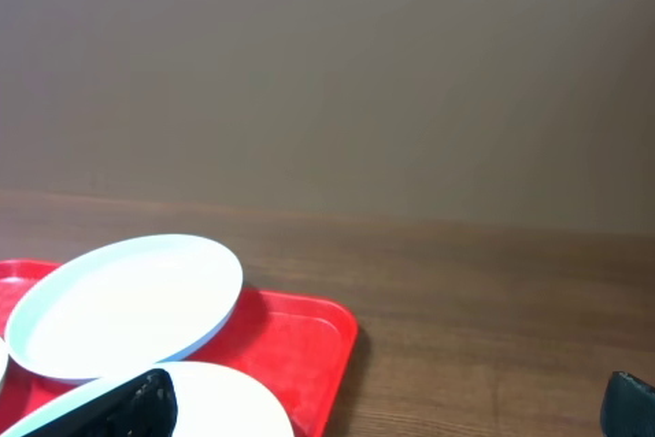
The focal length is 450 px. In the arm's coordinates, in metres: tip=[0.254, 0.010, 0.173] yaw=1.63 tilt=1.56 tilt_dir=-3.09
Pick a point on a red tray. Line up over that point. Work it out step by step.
Red tray: pixel (314, 343)
Spot straight below the gripper: below the image
Error right in the image ≈ -0.057 m
Error up in the image ≈ 0.234 m
Image right, in the arm's axes = (cos(yaw), sin(yaw)) = (cos(1.63), sin(1.63)) = (-0.059, 0.998)
Image up, in the arm's axes = (-sin(yaw), cos(yaw)) = (-0.998, -0.059)
Move = error right × image right + error up × image up = -0.057 × (-0.059, 0.998) + 0.234 × (-0.998, -0.059) = (-0.230, -0.071) m
Goal = tip + move = (0.254, 0.010) + (-0.230, -0.071) = (0.024, -0.061) m
Distance to move = √((-0.230)² + (-0.071)²) = 0.241 m
Lined up before the move (within 0.02 m)? 0.241 ≥ 0.02, so no
